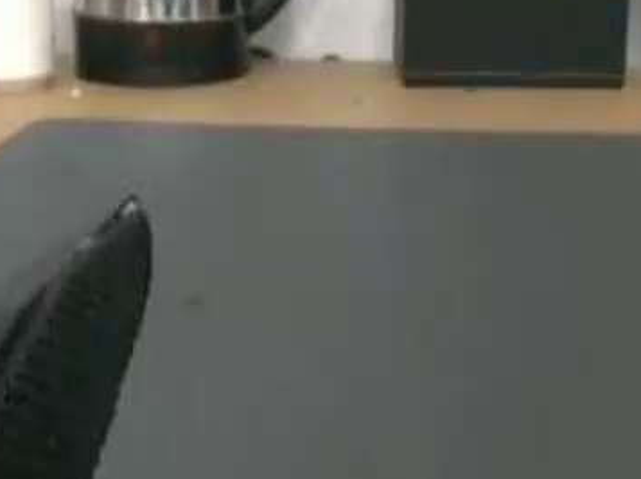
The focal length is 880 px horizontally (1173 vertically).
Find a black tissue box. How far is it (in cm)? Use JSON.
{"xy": [491, 11], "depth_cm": 74.7}
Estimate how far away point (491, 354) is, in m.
0.307
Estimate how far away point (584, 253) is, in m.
0.403
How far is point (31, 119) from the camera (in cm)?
59.6
